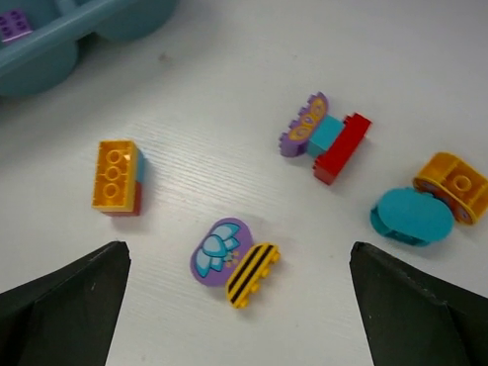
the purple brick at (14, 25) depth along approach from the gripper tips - 33.1 cm
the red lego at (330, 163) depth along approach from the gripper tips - 16.7 cm
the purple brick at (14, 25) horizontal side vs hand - left
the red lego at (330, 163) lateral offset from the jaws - 8.1 cm to the right
